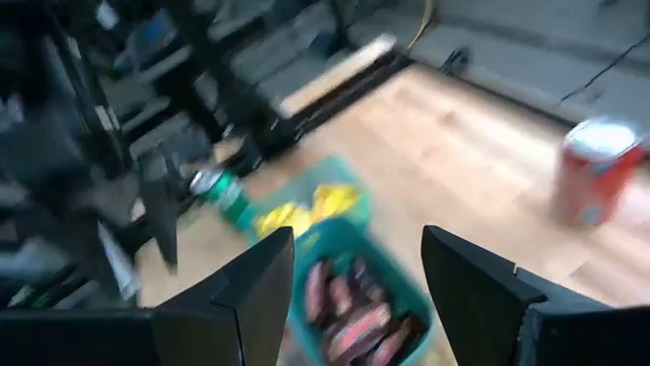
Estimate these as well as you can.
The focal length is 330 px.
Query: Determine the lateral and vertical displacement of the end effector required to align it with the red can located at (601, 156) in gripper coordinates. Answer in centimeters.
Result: 25.8 right, then 3.3 down
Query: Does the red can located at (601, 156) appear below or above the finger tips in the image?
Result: above
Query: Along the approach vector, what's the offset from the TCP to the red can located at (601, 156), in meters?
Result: 0.218
